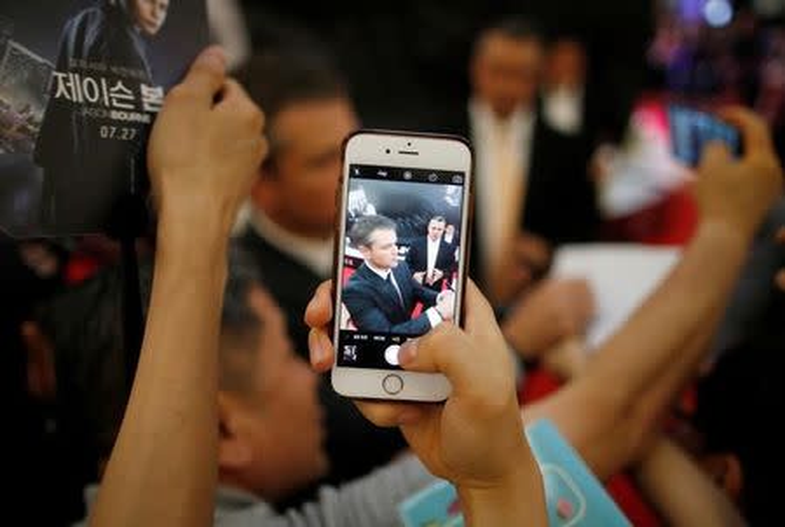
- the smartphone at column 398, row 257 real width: 0.067 m
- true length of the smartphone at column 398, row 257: 0.137 m
